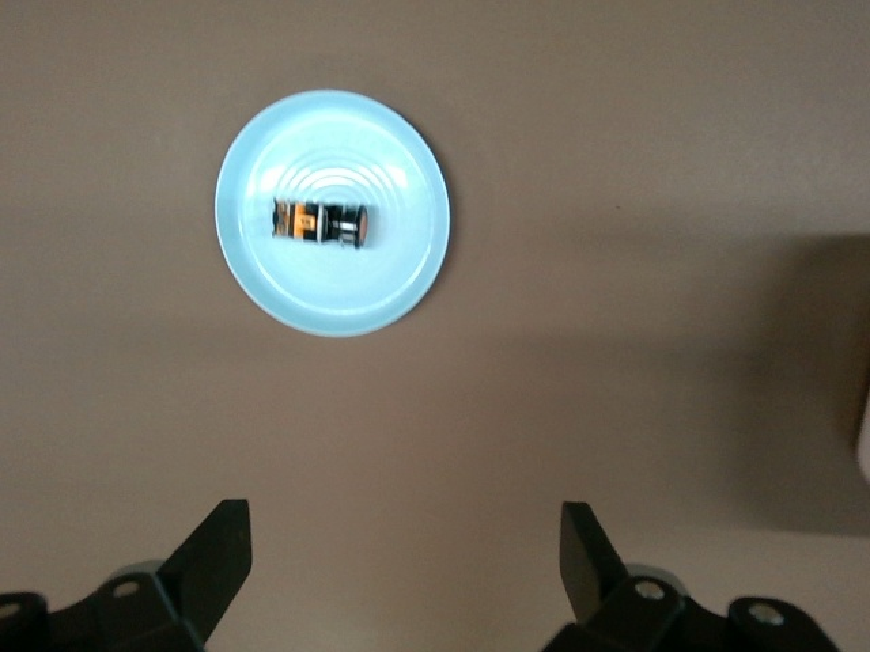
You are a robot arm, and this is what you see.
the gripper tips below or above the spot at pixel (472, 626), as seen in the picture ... above
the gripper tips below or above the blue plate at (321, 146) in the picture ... below
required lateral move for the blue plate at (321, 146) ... left
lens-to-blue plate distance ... 40.4 cm
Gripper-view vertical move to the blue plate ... up
